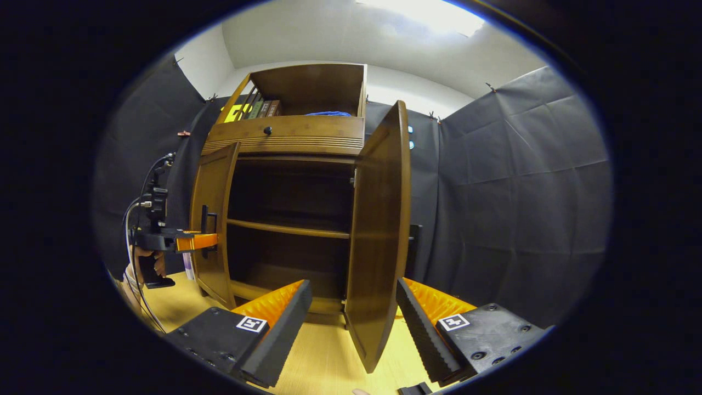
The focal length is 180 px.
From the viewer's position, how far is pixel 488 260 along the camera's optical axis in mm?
642

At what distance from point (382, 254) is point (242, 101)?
1.442 m

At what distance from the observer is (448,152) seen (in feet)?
3.503

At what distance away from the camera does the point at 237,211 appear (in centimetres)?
72.3

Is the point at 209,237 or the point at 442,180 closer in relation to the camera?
the point at 209,237

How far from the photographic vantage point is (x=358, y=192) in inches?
15.96

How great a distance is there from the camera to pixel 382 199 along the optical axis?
0.777 ft

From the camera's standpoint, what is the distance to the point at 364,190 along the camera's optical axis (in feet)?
1.138

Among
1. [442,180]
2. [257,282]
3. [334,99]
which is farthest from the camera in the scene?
[442,180]

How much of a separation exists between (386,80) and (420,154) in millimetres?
1650

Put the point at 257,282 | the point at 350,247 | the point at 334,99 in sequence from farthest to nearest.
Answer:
the point at 334,99, the point at 257,282, the point at 350,247

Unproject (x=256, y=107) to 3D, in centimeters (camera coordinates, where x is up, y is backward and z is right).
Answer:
(58.1, -71.9, -51.9)

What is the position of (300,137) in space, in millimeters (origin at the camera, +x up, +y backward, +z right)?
(212, -468, -152)

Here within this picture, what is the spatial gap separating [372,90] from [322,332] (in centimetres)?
248.1

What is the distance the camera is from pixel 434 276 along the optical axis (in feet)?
3.258

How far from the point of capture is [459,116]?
3.093 ft

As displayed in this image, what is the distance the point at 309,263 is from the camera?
0.815 meters

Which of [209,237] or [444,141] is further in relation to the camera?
[444,141]

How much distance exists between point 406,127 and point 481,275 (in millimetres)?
937

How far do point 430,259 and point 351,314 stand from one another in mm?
912

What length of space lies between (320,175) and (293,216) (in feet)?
0.821

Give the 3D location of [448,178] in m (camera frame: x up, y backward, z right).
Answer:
(0.178, -1.052, 0.648)
